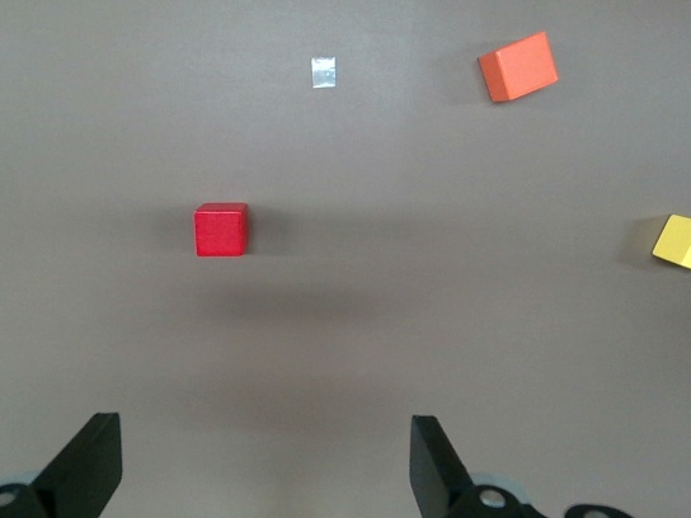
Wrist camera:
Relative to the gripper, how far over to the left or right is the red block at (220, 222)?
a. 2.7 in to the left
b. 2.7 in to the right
a
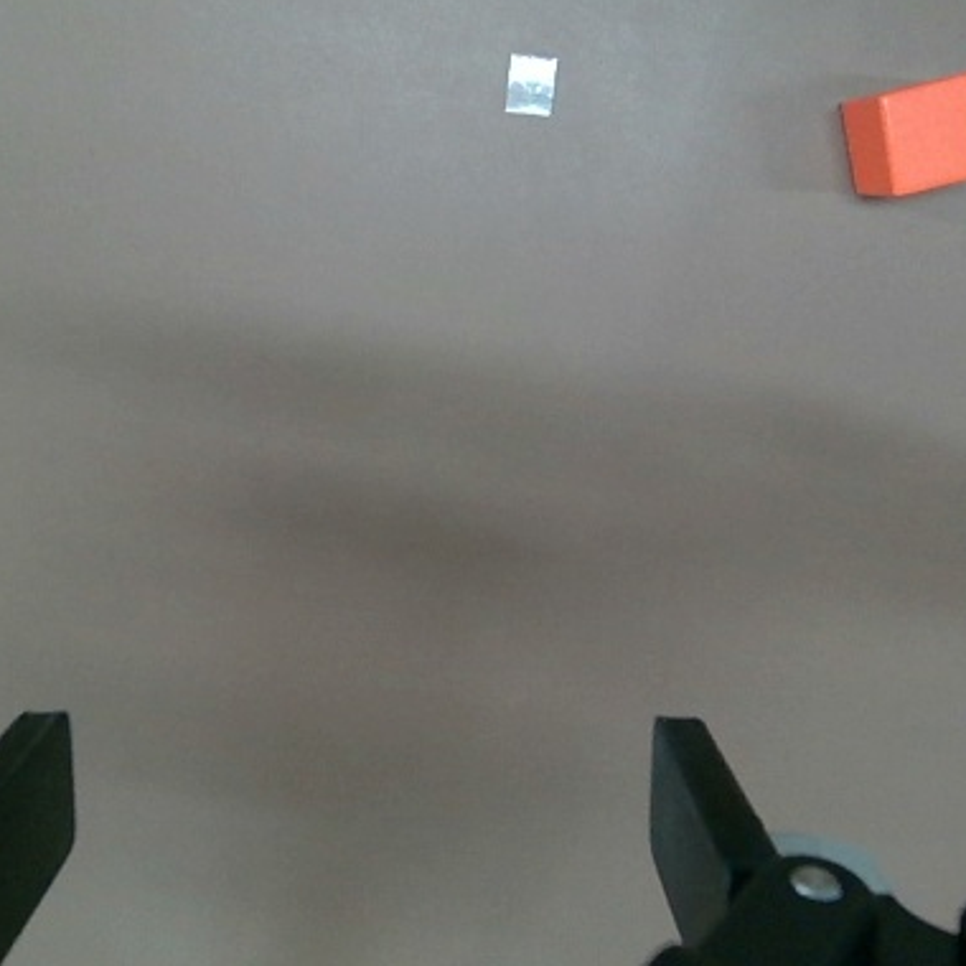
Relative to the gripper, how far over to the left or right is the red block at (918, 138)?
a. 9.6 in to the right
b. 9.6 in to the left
a
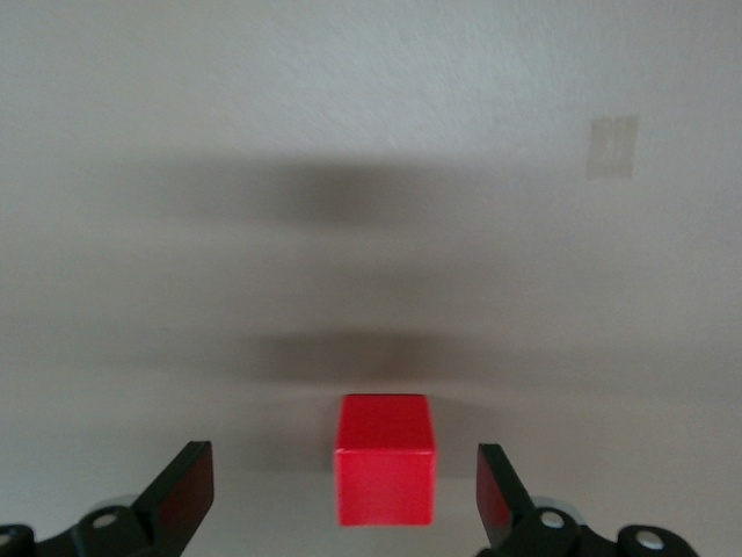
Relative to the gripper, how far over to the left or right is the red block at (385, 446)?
0.6 in to the right
